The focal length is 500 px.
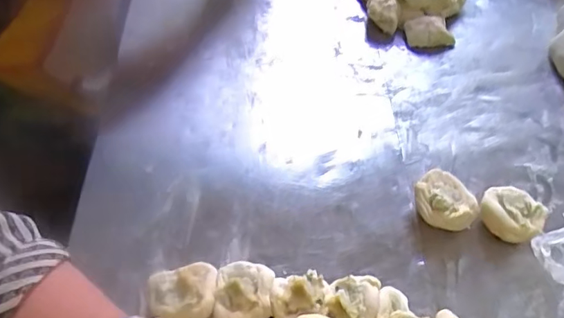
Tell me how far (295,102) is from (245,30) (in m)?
0.120

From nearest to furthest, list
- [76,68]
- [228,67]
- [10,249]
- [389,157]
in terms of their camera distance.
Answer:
[10,249] → [389,157] → [228,67] → [76,68]

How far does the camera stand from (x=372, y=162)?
473 millimetres

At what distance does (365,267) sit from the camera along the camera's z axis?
1.356 feet

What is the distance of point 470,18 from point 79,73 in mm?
481

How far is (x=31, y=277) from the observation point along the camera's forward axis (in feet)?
0.876

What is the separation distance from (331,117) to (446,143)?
0.115m

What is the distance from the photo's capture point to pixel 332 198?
1.461 feet

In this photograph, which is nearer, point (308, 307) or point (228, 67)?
point (308, 307)

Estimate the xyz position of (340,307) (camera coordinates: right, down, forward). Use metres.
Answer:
(0.042, 0.106, 0.360)

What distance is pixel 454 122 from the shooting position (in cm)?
51.2

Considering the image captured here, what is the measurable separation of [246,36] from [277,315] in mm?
315

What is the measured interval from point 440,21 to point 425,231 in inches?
10.53

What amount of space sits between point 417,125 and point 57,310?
36.8 cm

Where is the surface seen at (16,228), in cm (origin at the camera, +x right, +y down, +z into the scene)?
(-15.3, 4.0, 29.0)

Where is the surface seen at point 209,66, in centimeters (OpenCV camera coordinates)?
(-7.7, -9.9, 53.6)

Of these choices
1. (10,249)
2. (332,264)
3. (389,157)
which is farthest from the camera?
(389,157)

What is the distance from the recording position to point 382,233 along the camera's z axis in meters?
0.430

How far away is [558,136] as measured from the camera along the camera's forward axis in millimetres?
501

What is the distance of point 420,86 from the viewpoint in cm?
54.0

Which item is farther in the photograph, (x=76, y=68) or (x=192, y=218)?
(x=76, y=68)

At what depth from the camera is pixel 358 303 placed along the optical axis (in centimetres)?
36.1

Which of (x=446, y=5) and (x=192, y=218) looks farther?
(x=446, y=5)
